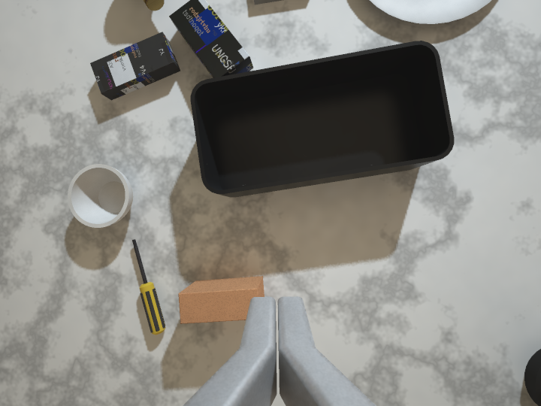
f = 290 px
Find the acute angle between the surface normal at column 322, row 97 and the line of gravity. 0°
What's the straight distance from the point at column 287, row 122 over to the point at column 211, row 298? 25.0 centimeters
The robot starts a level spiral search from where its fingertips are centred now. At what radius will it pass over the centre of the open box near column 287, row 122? 15.4 centimeters
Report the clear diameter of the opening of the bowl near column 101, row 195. 7.4 centimeters
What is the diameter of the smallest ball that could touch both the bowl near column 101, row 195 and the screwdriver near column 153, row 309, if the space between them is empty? 3.2 centimeters
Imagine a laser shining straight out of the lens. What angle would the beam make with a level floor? 86°
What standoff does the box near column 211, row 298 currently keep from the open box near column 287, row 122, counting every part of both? 11.2 centimeters
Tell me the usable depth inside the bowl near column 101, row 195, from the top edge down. 3.4 centimeters
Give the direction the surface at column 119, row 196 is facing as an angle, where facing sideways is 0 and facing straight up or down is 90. 90°
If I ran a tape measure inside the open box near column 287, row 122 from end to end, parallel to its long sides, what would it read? 27.7 centimeters
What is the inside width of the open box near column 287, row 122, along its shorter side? 12.7 centimeters
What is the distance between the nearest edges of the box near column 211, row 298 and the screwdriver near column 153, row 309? 4.8 centimeters
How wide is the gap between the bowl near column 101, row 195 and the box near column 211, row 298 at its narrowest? 12.6 centimeters
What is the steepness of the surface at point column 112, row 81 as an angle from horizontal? 0°
